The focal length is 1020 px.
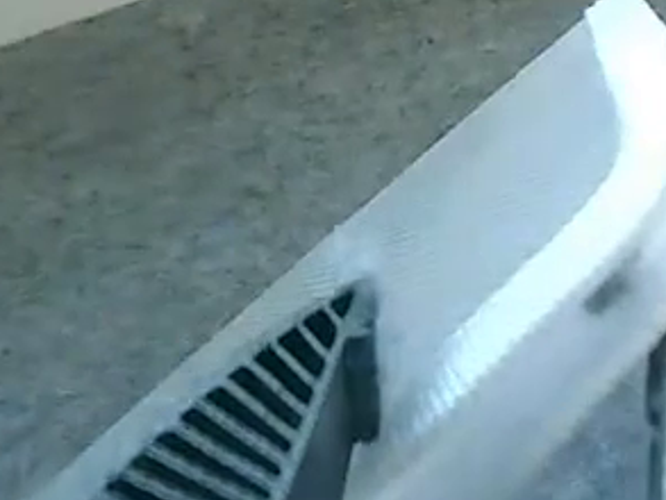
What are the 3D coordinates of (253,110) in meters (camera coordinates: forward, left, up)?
(0.420, 0.033, 0.057)

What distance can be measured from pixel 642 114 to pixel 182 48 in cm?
35.1

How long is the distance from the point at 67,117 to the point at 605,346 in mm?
357

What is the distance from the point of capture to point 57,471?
308 mm

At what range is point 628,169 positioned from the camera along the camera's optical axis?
0.127 m

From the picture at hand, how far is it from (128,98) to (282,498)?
1.178 feet

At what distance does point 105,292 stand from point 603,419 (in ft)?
0.558

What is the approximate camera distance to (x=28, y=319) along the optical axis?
0.354 metres

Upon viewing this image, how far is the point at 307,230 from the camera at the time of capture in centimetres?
36.5

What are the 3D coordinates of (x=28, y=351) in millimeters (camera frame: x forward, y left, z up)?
(344, 97, -32)

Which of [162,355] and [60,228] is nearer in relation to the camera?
[162,355]

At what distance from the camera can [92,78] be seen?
0.453 m

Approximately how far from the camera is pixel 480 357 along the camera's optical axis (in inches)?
4.73

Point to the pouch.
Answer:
(544,178)

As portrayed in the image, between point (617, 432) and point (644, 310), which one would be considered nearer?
point (644, 310)

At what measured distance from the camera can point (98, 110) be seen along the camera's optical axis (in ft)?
1.426

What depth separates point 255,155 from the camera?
0.399 meters

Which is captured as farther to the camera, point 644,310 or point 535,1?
point 535,1
